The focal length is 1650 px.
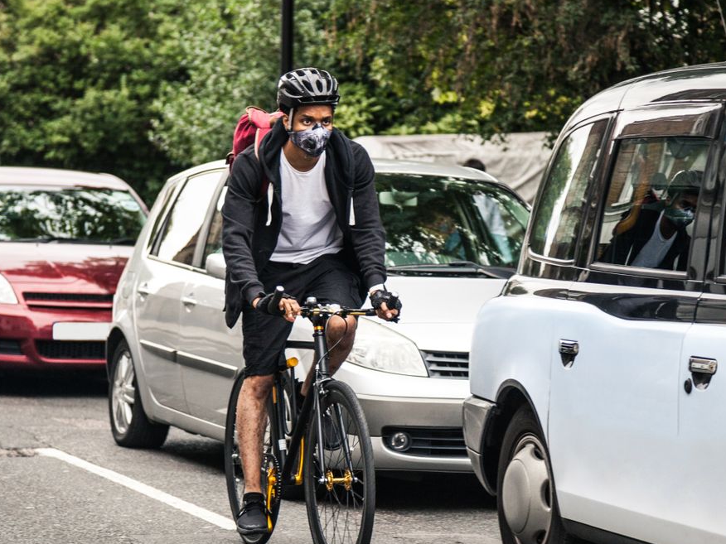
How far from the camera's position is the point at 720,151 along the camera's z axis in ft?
17.2

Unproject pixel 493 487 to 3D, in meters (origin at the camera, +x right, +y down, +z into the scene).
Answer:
(0.51, 0.84, 6.44)

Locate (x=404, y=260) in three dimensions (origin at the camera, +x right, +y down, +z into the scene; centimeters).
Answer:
(22, -6, 872)

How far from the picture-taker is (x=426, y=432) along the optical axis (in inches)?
301

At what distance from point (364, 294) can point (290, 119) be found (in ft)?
2.50

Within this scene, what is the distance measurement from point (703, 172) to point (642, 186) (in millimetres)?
381

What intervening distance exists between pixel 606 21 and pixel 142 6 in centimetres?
1895

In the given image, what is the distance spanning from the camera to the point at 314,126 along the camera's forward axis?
6303 mm

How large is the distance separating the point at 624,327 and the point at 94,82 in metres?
25.1

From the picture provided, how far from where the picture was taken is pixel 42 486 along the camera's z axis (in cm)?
847

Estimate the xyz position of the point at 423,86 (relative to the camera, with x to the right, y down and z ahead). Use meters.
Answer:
(0.58, -1.79, 15.94)

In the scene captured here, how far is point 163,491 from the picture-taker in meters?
8.36

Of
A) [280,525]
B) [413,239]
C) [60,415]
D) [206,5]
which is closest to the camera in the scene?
[280,525]

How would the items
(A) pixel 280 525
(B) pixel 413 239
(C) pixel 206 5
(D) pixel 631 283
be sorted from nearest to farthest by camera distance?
(D) pixel 631 283 < (A) pixel 280 525 < (B) pixel 413 239 < (C) pixel 206 5

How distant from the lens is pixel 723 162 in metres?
5.21

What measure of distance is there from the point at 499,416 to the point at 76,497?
2.70m

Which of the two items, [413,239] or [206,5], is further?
[206,5]

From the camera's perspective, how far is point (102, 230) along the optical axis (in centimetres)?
1412

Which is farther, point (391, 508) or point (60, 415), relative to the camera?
point (60, 415)

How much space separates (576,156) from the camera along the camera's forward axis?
612 cm

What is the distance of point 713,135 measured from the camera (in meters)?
5.30

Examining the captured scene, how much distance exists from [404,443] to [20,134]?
2298 centimetres

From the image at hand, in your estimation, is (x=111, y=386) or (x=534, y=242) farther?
(x=111, y=386)
